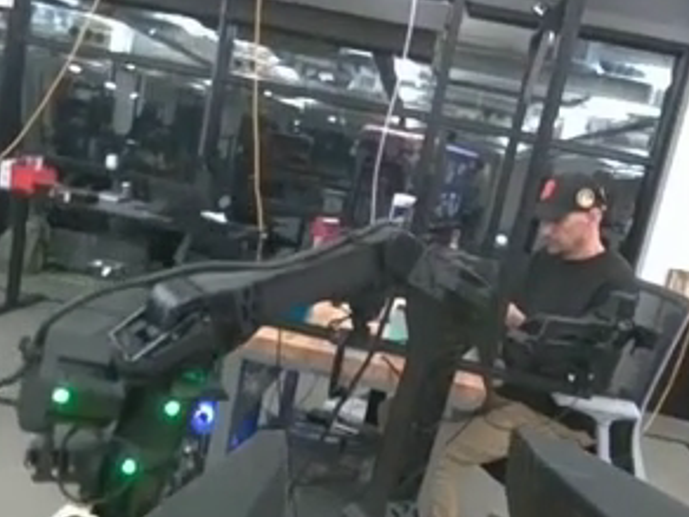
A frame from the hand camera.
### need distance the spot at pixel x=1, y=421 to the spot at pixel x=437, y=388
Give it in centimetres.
Roughly 297.0 centimetres.

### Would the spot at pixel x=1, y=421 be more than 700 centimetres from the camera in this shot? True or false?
False.

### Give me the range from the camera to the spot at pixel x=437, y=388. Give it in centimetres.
Roughly 70.3 centimetres.

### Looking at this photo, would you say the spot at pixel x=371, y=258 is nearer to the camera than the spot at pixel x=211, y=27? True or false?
True.

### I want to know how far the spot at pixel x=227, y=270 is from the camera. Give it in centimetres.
Roughly 63.0 centimetres.

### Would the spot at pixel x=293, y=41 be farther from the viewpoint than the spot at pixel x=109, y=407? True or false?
True.

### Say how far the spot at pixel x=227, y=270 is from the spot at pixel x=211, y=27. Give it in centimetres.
Roughly 456.8 centimetres.

